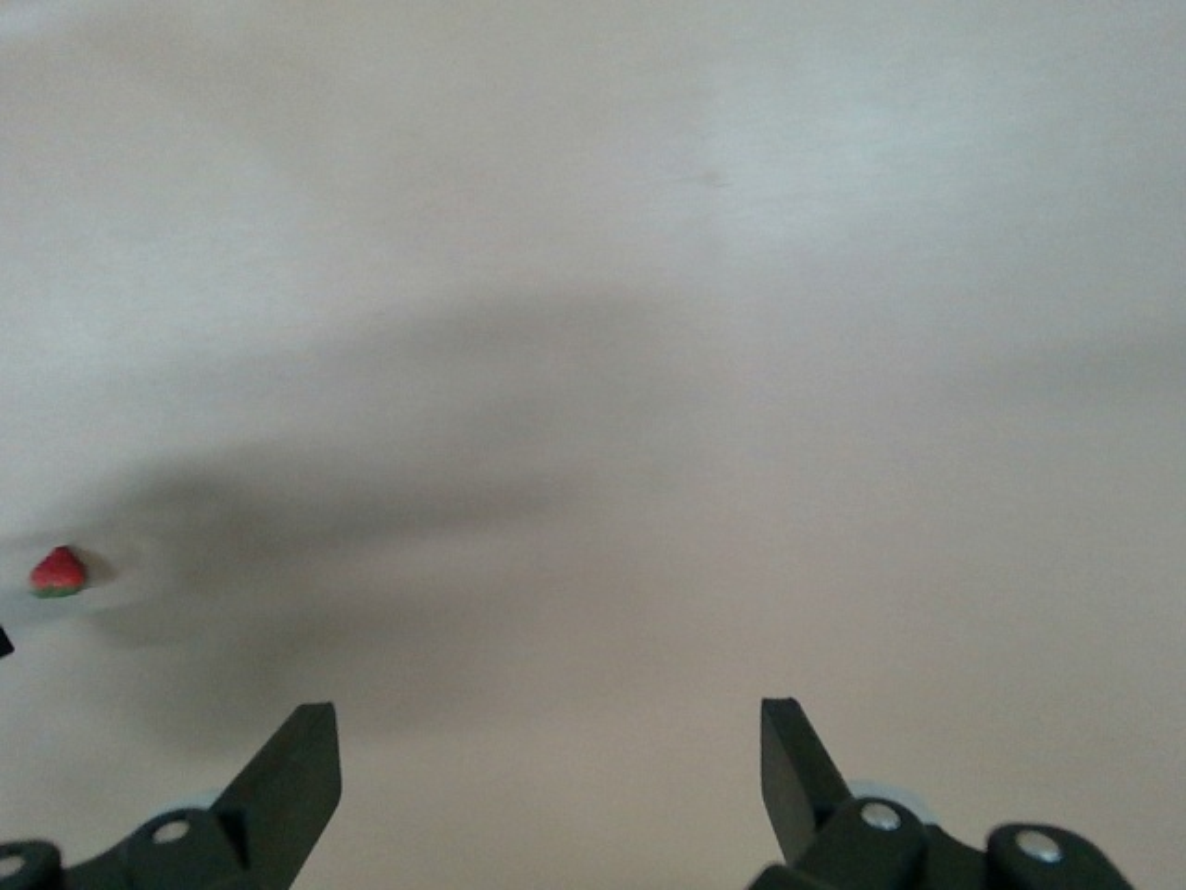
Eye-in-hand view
Looking at the berry, how wide is it? A rough figure will do. Reply in plain English.
Maybe 0.04m.
